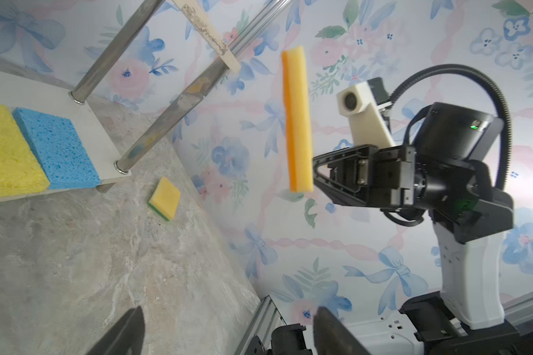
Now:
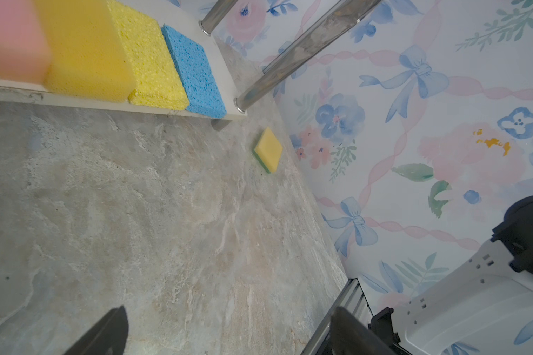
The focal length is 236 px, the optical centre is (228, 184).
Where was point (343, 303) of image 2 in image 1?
[258, 323]
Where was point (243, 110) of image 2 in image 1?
[126, 170]
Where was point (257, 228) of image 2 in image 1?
[156, 281]
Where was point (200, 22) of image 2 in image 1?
[70, 93]
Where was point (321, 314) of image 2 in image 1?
[234, 344]
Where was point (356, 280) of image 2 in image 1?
[268, 297]
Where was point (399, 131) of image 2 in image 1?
[275, 163]
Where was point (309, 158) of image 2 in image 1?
[212, 195]
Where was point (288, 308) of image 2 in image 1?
[195, 353]
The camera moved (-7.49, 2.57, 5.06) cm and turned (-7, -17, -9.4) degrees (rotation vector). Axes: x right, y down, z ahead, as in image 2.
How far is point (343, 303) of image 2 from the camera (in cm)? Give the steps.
Same point in image 1: (258, 323)
Lens distortion: small, but non-square pixels can throw off triangulation
Depth ≈ 59.5 cm
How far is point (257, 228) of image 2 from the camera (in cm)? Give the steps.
Same point in image 1: (156, 281)
Lens distortion: small, but non-square pixels can throw off triangulation
Depth ≈ 44.8 cm
